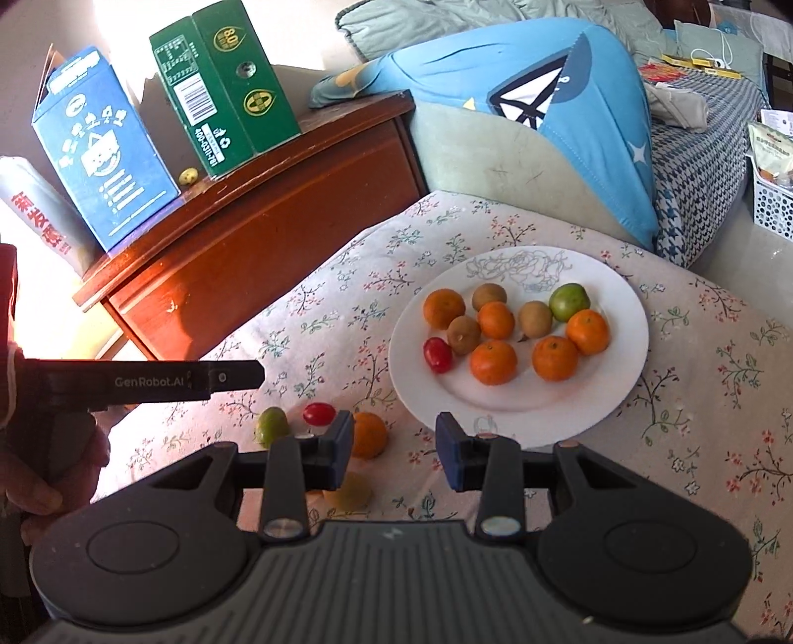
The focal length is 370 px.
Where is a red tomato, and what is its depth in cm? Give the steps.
Pixel: (437, 354)
Endpoints: (432, 336), (444, 373)
Size in the image = sqrt((444 - 432)^2 + (373 - 336)^2) = 39 px
Physical size: about 2.9 cm
Distance from the camera = focal length * physical size / size in the image = 370 * 2.9 / 39 = 27.5 cm
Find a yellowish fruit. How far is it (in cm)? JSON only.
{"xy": [353, 490], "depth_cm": 21.5}
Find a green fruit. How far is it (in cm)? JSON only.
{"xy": [271, 424], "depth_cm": 27.8}
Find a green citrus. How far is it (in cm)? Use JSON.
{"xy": [569, 302], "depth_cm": 24.6}
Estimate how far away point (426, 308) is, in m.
0.303
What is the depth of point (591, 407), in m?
0.203
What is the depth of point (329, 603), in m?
0.040
